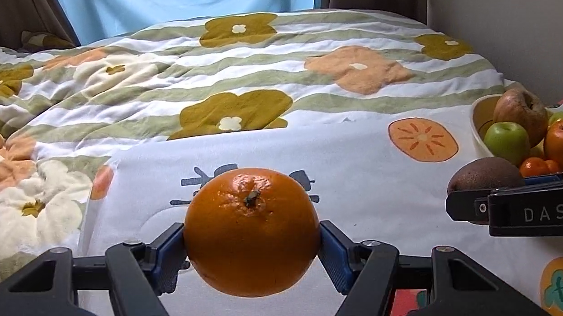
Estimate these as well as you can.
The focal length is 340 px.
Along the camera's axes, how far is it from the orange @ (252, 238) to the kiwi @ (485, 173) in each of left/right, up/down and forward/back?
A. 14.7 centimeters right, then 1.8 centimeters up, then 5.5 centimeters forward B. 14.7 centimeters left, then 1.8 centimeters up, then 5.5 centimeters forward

A.

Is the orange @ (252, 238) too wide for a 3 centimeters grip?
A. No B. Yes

B.

